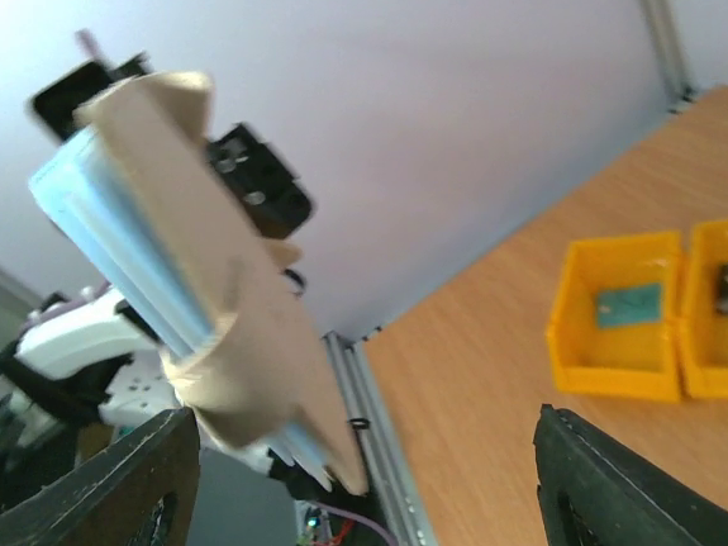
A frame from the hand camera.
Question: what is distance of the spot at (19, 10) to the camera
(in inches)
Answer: About 22.2 in from the camera.

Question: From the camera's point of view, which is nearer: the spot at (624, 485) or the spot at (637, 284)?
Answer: The spot at (624, 485) is the nearer one.

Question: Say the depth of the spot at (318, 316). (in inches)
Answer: Estimated at 34.6 in.

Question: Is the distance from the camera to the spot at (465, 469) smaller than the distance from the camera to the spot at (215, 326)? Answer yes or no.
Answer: no

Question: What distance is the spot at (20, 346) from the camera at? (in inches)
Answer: It's roughly 18.8 in from the lens.

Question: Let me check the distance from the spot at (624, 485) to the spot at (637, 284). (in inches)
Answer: roughly 24.1 in

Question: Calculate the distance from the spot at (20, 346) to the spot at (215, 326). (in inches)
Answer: It comes to 19.3 in.

